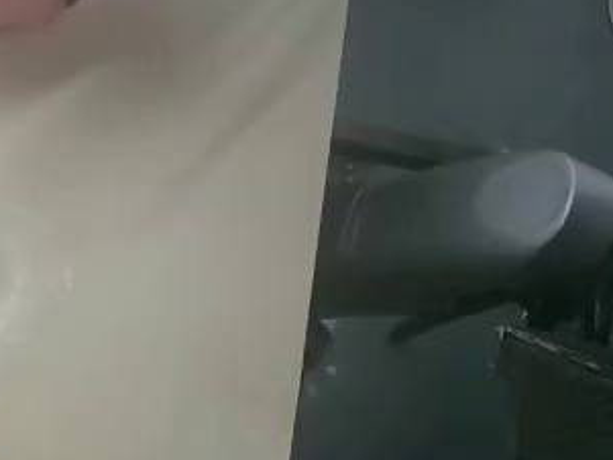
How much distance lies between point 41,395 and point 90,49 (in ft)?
0.610

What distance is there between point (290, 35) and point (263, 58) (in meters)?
0.022

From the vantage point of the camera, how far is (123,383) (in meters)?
0.332

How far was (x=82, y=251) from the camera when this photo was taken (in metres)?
0.358

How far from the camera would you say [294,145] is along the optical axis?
0.409 metres

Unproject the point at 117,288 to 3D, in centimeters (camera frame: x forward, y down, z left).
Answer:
(35.3, 2.6, 8.5)

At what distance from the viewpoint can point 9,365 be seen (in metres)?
0.326

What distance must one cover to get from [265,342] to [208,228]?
0.061 metres

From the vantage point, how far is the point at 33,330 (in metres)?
0.335

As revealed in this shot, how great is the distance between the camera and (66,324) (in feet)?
1.114

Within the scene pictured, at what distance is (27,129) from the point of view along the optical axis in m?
0.382

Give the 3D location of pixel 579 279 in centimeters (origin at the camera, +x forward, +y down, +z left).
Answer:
(51.2, 3.1, -16.1)

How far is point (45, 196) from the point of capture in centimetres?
36.7

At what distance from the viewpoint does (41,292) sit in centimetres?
34.5

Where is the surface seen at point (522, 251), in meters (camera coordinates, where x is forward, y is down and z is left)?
(0.509, 0.014, -0.127)
